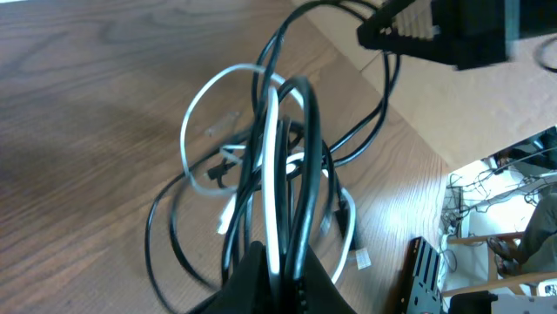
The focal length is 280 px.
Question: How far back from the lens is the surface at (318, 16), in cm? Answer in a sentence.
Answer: The estimated depth of the surface at (318, 16) from the camera is 80.2 cm.

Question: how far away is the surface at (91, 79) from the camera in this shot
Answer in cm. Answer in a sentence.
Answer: Seen from the camera, the surface at (91, 79) lies at a depth of 39.4 cm.

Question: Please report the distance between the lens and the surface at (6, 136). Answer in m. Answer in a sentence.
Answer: The distance from the camera to the surface at (6, 136) is 0.311 m.

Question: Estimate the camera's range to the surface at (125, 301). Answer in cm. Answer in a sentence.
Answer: From where the picture was taken, the surface at (125, 301) is about 29.7 cm away.

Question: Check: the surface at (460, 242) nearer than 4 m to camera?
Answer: yes

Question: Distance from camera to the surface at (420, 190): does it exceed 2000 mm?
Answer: no

